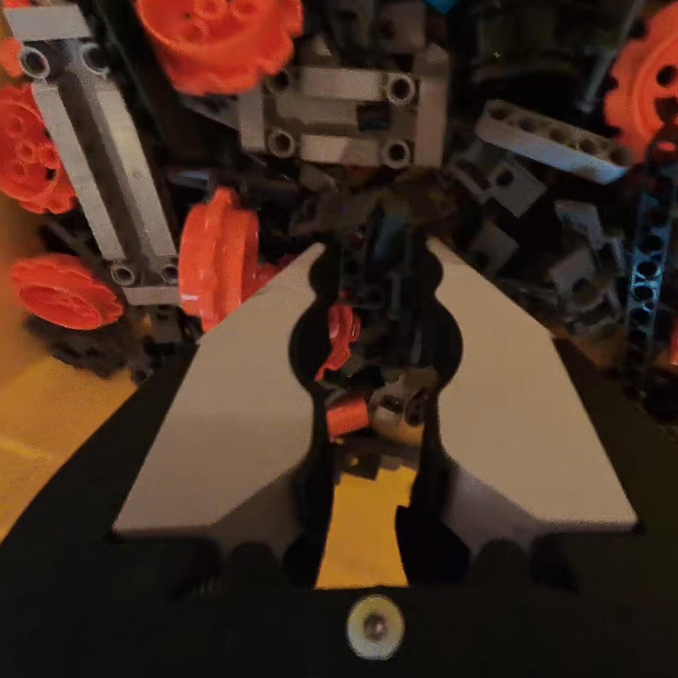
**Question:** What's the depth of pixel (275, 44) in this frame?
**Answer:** Somewhere near 10.9 cm.

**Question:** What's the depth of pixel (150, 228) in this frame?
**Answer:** Somewhere near 15.1 cm.

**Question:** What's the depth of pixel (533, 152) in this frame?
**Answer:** Somewhere near 11.7 cm.

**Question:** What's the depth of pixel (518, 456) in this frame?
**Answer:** Somewhere near 7.2 cm.

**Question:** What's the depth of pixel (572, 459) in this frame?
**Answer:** Somewhere near 7.1 cm.

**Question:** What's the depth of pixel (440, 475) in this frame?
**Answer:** Somewhere near 7.4 cm.

